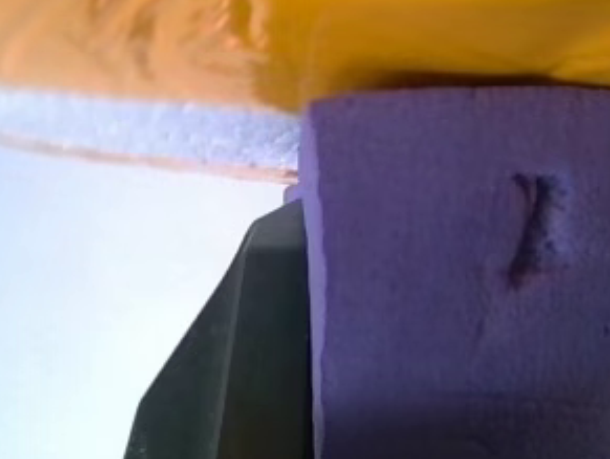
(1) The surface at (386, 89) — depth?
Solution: I'd say 6.6 cm.
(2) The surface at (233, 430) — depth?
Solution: I'd say 6.3 cm.
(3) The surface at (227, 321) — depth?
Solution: I'd say 7.2 cm.
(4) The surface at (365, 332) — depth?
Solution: I'd say 6.0 cm.
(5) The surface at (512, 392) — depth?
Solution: I'd say 6.2 cm.
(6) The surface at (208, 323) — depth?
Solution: I'd say 7.2 cm.
